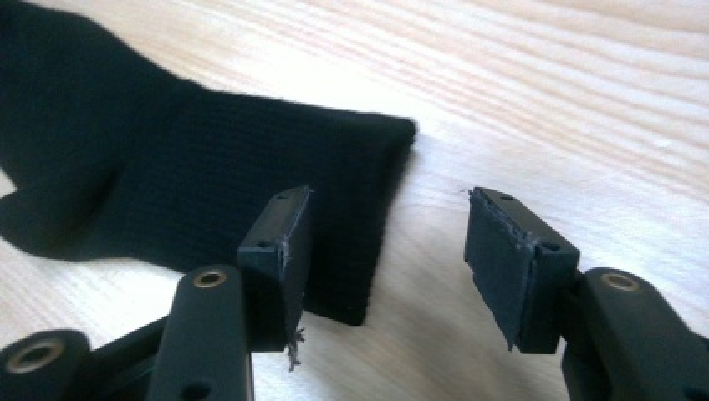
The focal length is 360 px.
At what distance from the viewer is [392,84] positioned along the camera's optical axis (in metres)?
0.147

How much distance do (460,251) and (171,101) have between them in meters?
0.135

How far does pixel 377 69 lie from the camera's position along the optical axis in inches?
5.95

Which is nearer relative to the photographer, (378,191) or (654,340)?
(654,340)

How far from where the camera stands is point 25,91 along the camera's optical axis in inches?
6.86

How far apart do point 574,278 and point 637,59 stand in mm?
114

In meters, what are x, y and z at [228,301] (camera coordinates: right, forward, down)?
(-0.021, 0.062, 0.017)

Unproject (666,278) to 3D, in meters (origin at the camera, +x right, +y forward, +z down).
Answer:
(0.091, 0.105, 0.023)

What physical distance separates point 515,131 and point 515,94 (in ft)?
0.054

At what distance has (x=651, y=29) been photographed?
0.455 feet

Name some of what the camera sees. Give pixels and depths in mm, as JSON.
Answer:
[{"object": "cuff", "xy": [368, 201], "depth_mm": 111}]

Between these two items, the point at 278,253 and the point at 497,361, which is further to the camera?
the point at 497,361

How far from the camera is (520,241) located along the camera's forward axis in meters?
0.072

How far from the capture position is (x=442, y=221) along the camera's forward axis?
122 millimetres

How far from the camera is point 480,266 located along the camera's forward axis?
9.3 cm

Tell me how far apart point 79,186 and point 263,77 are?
0.083m

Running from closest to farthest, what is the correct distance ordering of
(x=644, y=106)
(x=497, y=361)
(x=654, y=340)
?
(x=654, y=340) < (x=497, y=361) < (x=644, y=106)

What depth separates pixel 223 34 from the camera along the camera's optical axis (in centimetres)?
17.4
